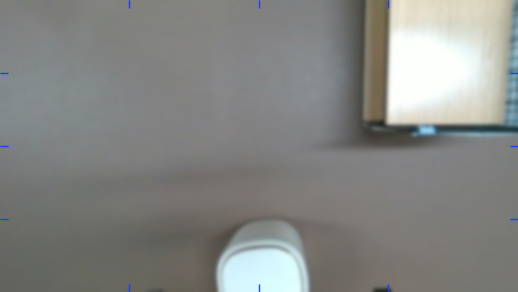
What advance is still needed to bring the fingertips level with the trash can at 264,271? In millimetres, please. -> 342mm.
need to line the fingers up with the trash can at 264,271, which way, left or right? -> Left.
